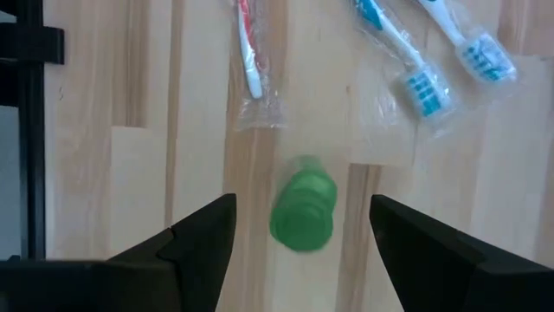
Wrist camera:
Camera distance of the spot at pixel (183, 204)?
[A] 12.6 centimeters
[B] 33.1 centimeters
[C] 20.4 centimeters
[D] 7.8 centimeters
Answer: [C]
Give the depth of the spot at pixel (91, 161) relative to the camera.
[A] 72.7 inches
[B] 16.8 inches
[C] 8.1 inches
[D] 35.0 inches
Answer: [C]
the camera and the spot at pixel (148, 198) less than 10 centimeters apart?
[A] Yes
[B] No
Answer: [B]
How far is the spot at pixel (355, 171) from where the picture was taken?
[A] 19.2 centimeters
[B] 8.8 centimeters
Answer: [A]
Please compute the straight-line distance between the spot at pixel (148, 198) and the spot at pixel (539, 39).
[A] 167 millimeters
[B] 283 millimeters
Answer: [B]
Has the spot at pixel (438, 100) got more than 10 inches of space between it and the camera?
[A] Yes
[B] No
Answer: [B]
